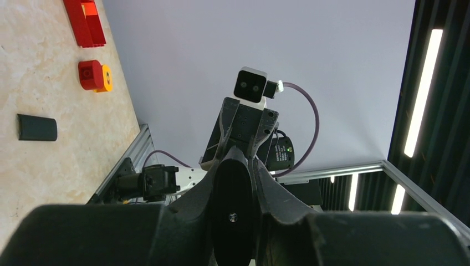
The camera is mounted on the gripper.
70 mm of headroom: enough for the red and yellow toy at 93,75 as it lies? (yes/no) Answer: yes
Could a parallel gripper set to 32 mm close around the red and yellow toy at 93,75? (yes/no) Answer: no
